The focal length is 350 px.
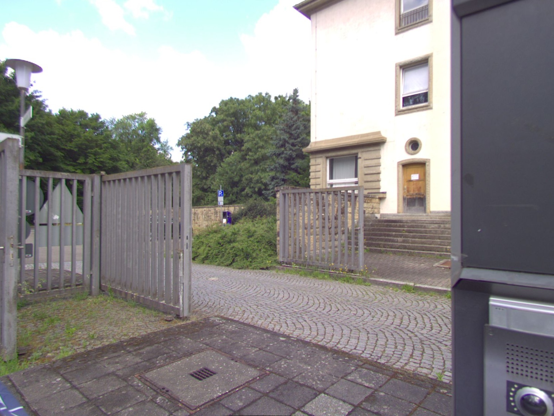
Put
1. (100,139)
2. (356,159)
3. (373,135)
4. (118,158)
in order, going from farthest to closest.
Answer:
(118,158) → (100,139) → (356,159) → (373,135)

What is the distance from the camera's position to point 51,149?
149 ft

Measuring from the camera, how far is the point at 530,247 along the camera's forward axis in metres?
9.91

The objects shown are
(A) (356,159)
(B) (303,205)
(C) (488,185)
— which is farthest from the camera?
(A) (356,159)

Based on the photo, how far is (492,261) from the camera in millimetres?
9947

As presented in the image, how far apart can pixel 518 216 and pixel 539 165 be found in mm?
1781

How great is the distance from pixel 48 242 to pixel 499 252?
11.1 m

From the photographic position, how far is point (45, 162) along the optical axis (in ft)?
159

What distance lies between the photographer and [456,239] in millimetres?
11316

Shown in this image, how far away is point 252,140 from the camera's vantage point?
41.3 meters

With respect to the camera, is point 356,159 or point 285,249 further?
point 356,159

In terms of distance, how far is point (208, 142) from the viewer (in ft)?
158

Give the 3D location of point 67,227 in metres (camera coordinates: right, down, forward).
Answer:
(-3.73, 0.33, 5.99)

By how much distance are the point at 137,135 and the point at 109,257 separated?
223 ft

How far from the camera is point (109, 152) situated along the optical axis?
163 feet

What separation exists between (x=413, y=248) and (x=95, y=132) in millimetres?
52040

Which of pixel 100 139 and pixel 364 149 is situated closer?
pixel 364 149

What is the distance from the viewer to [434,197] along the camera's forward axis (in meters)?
14.4

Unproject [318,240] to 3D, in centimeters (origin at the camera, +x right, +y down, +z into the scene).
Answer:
(138, 105, 1180)

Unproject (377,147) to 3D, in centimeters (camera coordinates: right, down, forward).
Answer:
(452, -266, 1584)

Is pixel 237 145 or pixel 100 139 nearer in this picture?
pixel 100 139

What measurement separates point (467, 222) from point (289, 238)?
6.20m

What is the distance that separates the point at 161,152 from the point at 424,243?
225ft
